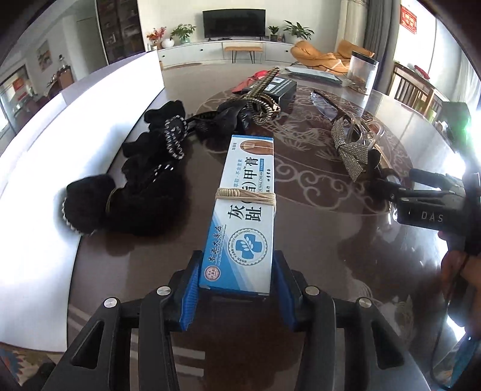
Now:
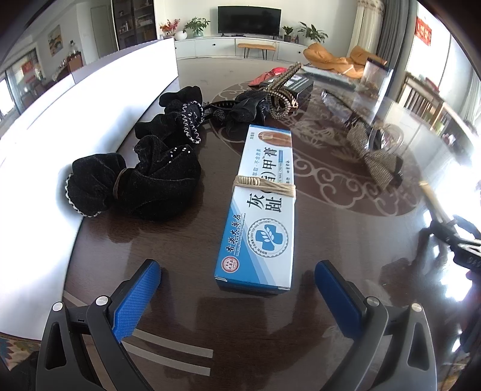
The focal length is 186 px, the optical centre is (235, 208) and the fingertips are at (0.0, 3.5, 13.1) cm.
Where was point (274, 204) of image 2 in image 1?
[254, 214]
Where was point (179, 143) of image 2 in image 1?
[165, 158]
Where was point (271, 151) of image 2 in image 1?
[252, 161]
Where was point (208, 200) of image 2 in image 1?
[194, 212]
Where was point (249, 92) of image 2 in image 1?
[230, 101]
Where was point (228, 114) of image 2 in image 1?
[210, 125]
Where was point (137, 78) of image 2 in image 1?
[122, 96]
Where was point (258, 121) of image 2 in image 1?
[240, 131]
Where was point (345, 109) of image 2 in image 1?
[330, 107]
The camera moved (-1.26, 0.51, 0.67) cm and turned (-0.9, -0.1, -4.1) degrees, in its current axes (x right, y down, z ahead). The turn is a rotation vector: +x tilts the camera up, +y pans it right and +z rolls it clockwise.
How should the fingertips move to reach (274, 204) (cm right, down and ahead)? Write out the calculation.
Match in image 1: (254, 214)
Lens distortion: small
With the camera's turn undone = (254, 214) rotated by (0.9, 0.1, 4.1) degrees = (254, 212)
Parallax in x = 254 - 274 = -20 px
Pixels from centre = 254 - 235 = 19 px
Depth = (focal length * move right - pixels from centre * move ahead) / parallax = (186 * (-1.26) - 19 * 0.67) / (-20) = (-234.36 - 12.73) / (-20) = -247.09 / (-20) = 12.4 cm
Right of the camera = (x - centre x) * depth / focal length = (274 - 235) * 12.4 / 186 = 2.6 cm
Down from the camera = (y - centre y) * depth / focal length = (204 - 208) * 12.4 / 186 = -0.3 cm
Offset = (right, down, depth) - fingertips = (2.6, -0.3, 12.4) - (0.0, 3.5, 13.1) = (2.6, -3.8, -0.7) cm
If I closed now, would that point be between the fingertips? no
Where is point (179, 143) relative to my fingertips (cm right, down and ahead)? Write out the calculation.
Match in image 1: (165, 158)
Lens distortion: too large to triangulate
Depth by eye ~ 14.8 cm
Right of the camera ~ -4.8 cm
Down from the camera ~ -5.7 cm
Offset = (right, down, depth) - fingertips = (-4.8, -5.7, 14.8) - (0.0, 3.5, 13.1) = (-4.8, -9.2, 1.7) cm
If I closed now, would that point be between the fingertips? no
